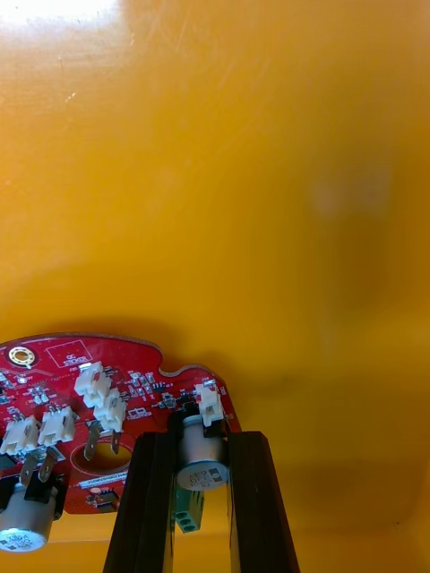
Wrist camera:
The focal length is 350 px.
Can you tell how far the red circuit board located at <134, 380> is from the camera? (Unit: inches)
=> 3.9 in, roughly.
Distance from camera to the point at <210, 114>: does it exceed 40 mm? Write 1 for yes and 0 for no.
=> 1
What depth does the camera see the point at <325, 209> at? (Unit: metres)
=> Estimated at 0.090 m.
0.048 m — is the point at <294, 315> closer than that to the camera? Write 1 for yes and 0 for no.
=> 0
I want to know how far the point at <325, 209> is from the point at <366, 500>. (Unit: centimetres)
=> ~12.1 cm
